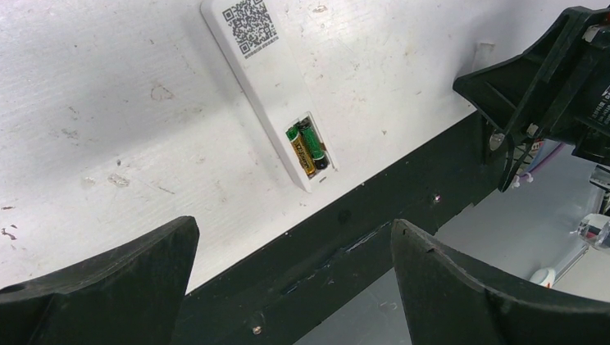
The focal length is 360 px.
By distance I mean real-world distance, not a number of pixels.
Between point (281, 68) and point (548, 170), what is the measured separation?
1.708 feet

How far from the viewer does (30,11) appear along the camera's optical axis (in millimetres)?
169

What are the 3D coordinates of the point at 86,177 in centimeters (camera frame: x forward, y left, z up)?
(20.6, 12.8, -0.3)

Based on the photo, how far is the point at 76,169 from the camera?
0.202m

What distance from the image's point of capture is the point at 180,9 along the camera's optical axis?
203 millimetres

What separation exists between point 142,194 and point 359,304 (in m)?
0.277

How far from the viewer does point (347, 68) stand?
0.280 m

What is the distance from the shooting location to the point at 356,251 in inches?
14.30

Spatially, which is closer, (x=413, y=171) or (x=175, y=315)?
(x=175, y=315)

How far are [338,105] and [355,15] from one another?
6.7 cm

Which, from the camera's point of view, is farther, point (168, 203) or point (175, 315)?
point (168, 203)

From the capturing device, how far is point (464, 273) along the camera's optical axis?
0.283 feet

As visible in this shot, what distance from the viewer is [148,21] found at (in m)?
0.197

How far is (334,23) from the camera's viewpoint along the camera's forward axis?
25.9 cm

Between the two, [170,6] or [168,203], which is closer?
[170,6]

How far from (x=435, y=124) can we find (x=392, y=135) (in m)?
0.061

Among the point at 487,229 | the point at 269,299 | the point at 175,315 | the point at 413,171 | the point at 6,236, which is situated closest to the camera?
the point at 175,315

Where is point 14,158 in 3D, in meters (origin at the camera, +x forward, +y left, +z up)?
(0.185, 0.153, 0.007)

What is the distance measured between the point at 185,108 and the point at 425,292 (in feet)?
0.588

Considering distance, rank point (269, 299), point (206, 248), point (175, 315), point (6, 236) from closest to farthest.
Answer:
point (175, 315) < point (6, 236) < point (206, 248) < point (269, 299)

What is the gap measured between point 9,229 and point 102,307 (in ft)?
0.534

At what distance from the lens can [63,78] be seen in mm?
185

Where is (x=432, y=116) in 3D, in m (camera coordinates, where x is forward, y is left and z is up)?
(0.355, -0.127, 0.055)
